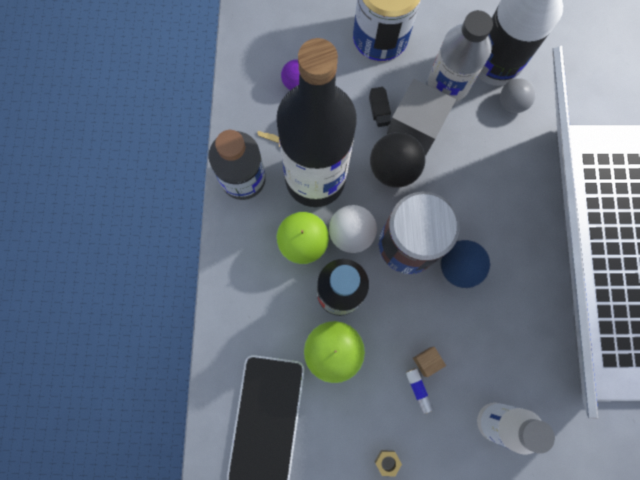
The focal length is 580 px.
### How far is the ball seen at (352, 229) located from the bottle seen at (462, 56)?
approx. 226 mm

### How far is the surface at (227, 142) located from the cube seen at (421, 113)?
approx. 236 mm

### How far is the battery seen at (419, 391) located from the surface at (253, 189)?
approx. 306 mm

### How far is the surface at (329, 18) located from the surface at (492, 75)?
approx. 227 mm

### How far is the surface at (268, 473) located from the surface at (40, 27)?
approx. 1348 mm

